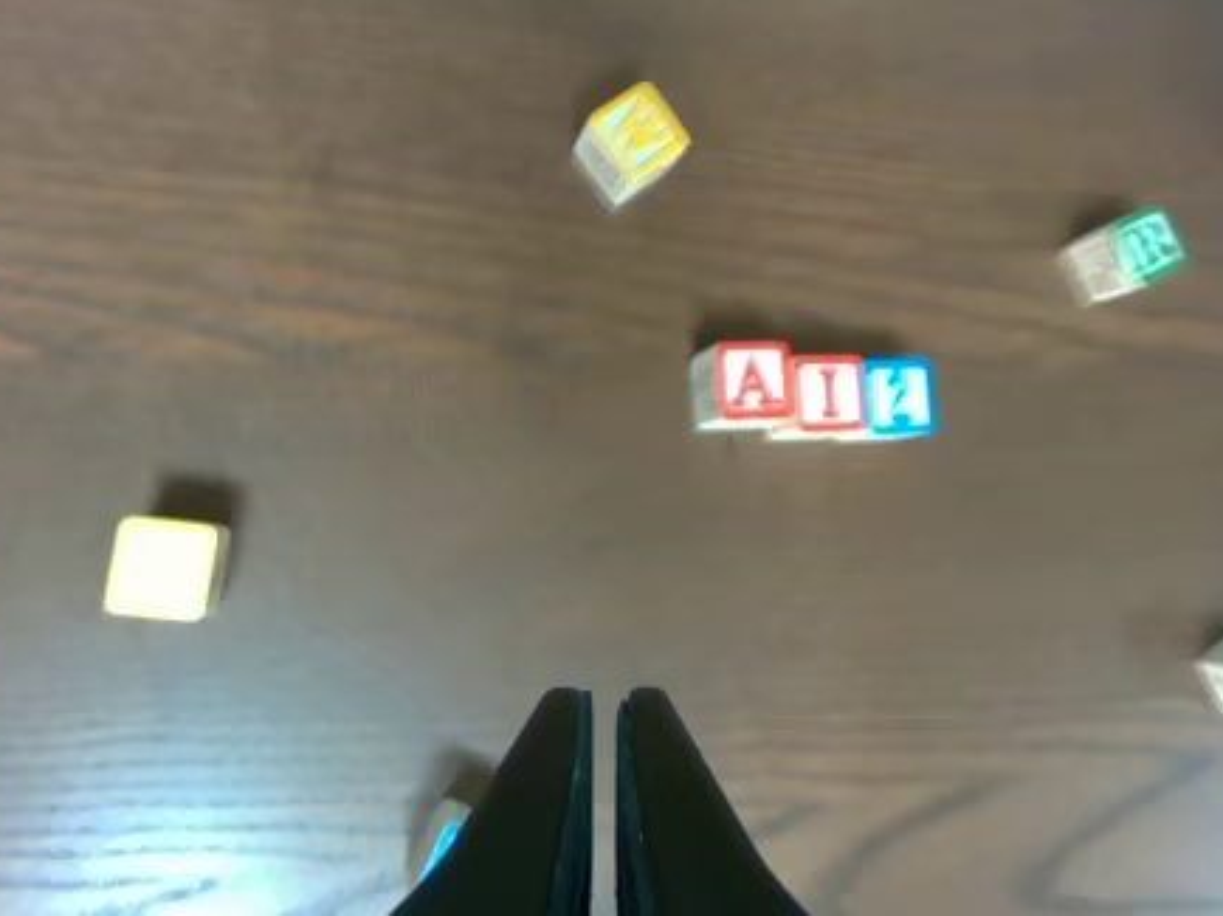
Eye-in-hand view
Could you tell me the width of the block at (632,142)? Round it. -> around 4 cm
